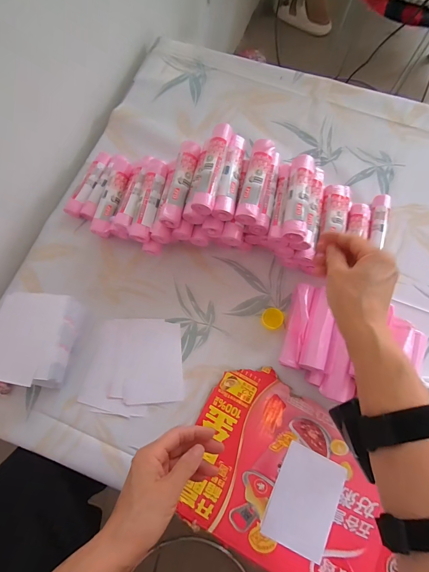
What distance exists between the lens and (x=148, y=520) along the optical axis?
26.8 cm

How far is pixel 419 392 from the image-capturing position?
0.776 ft

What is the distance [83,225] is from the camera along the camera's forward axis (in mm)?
500

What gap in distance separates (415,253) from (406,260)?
0.019 meters

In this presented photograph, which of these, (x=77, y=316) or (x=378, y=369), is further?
(x=77, y=316)

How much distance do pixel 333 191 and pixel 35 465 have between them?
56.0 cm

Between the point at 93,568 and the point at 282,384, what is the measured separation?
0.925 feet

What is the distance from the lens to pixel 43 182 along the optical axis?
53.2 cm

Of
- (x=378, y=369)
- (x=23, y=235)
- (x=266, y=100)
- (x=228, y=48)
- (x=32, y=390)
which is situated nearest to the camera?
(x=378, y=369)

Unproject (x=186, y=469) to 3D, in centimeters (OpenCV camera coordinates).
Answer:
(-2.9, 18.6, 30.9)

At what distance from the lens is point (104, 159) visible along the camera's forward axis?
510mm

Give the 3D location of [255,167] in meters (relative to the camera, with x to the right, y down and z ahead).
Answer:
(0.054, -0.155, 0.399)

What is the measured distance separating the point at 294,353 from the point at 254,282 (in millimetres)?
125

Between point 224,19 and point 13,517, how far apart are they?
4.217 feet

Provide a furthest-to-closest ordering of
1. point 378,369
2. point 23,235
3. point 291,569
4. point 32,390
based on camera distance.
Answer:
point 23,235, point 32,390, point 291,569, point 378,369

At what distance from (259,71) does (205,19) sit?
1.323 ft

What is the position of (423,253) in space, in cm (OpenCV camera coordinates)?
(34.3, -5.3, 49.7)

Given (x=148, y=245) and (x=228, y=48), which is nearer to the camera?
(x=148, y=245)

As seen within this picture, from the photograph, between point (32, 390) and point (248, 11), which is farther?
point (248, 11)

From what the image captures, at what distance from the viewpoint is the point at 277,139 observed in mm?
556

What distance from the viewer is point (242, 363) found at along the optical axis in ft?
1.475

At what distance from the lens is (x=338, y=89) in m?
0.576

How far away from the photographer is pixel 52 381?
39.7cm
